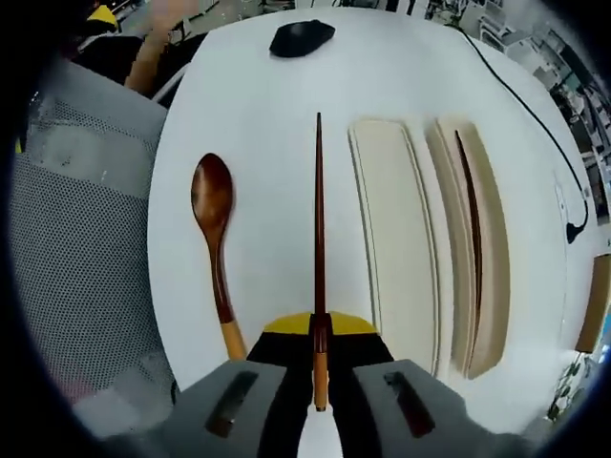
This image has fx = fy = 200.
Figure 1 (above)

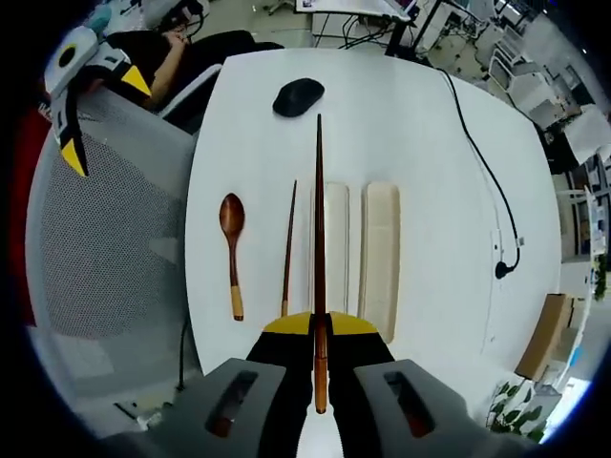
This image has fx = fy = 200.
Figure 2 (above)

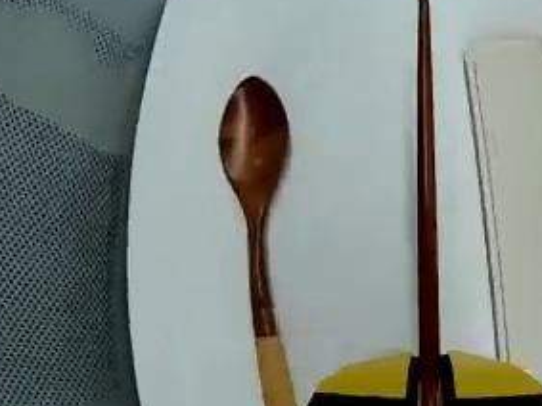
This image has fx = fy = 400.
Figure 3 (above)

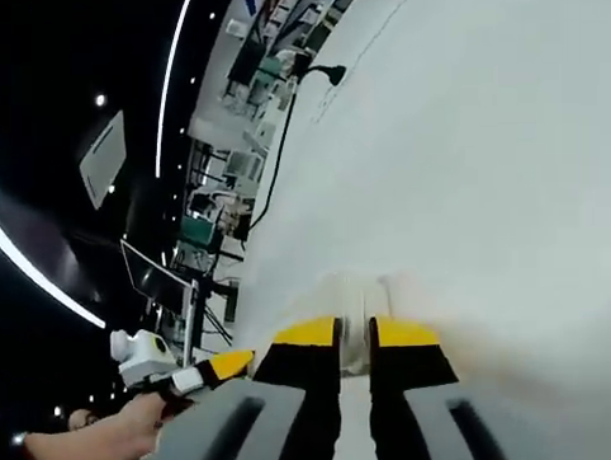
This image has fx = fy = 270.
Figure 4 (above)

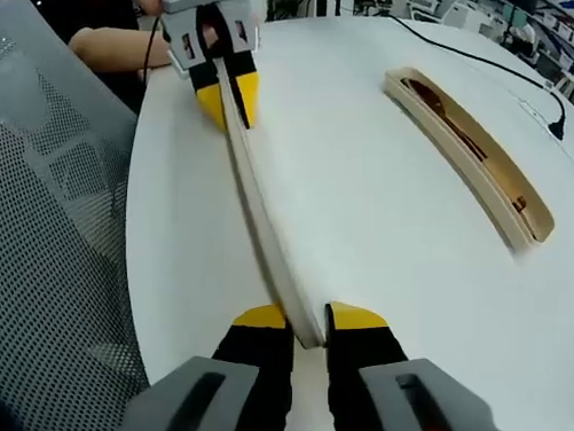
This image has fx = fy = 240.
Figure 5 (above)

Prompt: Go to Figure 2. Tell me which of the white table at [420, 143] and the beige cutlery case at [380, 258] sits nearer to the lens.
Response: Measured from the camera, the closer of the white table at [420, 143] and the beige cutlery case at [380, 258] is the beige cutlery case.

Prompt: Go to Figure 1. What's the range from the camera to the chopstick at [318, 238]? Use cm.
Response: The chopstick at [318, 238] lies at roughly 13.9 cm from the camera.

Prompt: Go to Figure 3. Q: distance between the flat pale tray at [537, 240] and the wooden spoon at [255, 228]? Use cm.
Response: The straight-line distance between the flat pale tray at [537, 240] and the wooden spoon at [255, 228] is 13.7 cm.

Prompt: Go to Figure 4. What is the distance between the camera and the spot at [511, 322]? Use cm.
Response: The range from the camera to the spot at [511, 322] is 7.5 cm.

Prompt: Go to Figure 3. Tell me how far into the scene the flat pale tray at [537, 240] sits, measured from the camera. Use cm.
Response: In camera coordinates, the flat pale tray at [537, 240] has a depth of 15.8 cm.

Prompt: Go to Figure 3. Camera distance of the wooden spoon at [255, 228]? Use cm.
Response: Measured from the camera, the wooden spoon at [255, 228] is 20.2 cm away.

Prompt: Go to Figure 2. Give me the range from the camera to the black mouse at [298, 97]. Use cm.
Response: The black mouse at [298, 97] lies at roughly 29.1 cm from the camera.

